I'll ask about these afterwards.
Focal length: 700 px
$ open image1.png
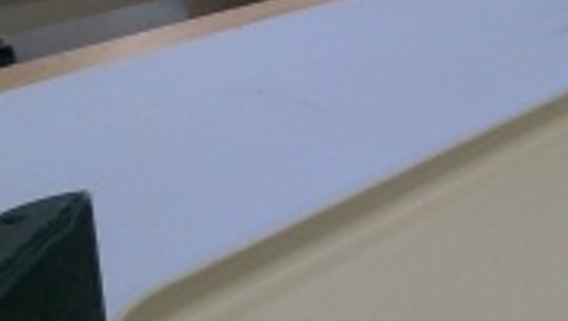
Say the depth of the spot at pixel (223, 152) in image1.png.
323 mm
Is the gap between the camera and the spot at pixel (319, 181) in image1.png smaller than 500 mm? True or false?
true
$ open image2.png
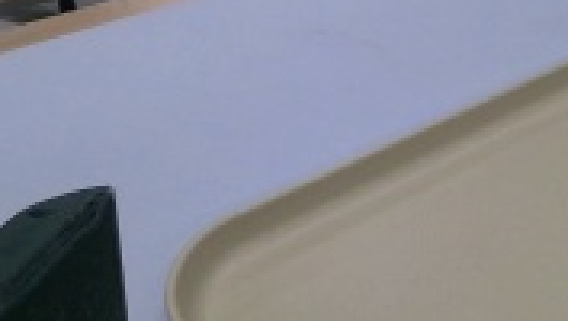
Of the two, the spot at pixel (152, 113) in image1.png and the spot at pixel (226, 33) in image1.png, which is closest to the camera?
the spot at pixel (152, 113) in image1.png
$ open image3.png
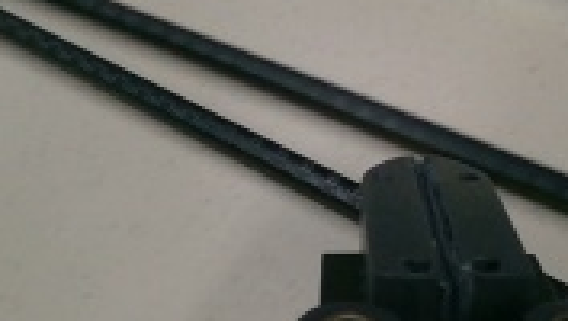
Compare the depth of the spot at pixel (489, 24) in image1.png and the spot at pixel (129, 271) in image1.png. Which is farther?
the spot at pixel (489, 24) in image1.png
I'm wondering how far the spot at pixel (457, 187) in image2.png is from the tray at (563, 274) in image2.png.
53 mm
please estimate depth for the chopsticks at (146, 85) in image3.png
128 mm
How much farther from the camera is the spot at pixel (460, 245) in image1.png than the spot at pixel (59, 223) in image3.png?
126 mm
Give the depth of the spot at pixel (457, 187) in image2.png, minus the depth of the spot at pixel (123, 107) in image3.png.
114 mm
